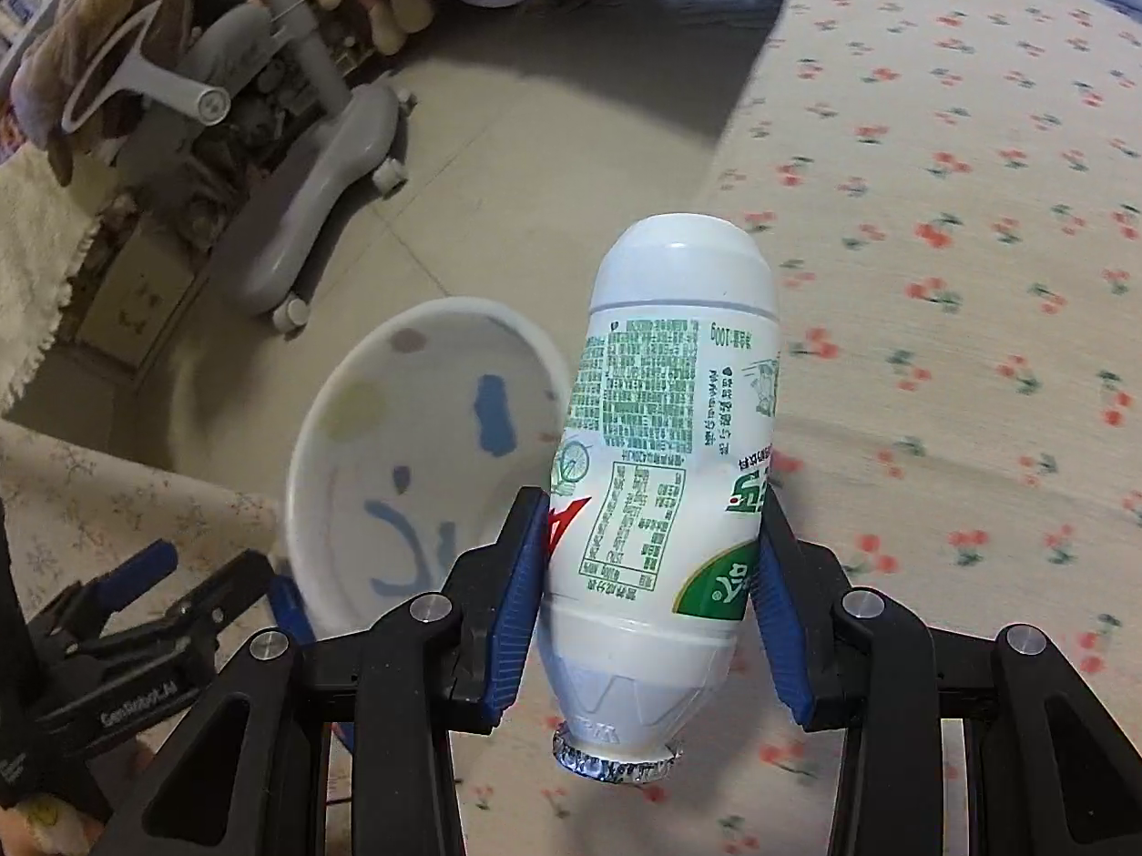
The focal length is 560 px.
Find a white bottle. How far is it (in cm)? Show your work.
Location: (660, 467)
Edges: (552, 484), (758, 512)
Apparent span = √((758 − 552)² + (512 − 484)²) = 208 px
Physical span ≈ 4.0 cm
Distance = focal length × physical span / apparent span = 560 × 4.0 / 208 = 10.8 cm
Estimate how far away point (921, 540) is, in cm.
14.5
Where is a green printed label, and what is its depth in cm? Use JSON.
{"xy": [716, 591], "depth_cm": 9.3}
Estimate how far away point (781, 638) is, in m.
0.078
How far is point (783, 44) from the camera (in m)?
0.283
